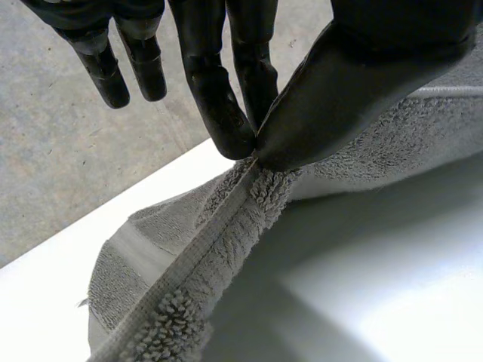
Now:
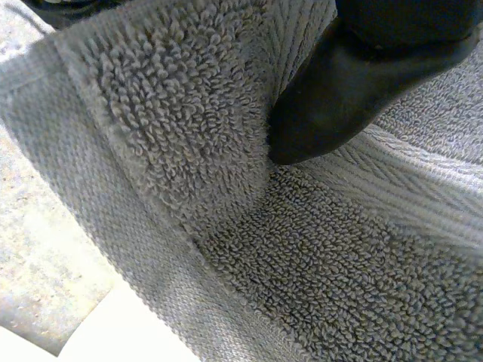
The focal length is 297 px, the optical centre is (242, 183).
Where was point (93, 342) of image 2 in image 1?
out of view
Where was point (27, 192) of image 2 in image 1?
out of view
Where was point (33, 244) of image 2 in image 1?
out of view
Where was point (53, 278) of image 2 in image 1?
out of view
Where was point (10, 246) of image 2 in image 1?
out of view
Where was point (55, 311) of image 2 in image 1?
out of view
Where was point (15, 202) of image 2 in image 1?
out of view
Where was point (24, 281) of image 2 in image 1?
out of view
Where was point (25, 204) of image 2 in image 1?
out of view
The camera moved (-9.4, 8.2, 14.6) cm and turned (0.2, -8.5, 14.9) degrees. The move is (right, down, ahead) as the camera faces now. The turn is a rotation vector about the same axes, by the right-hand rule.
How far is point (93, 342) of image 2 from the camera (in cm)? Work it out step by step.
Match in image 1: out of view, so can't triangulate
Depth: about 40.8 cm
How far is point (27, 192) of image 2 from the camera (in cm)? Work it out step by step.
Match in image 1: out of view, so can't triangulate
Depth: about 46.4 cm
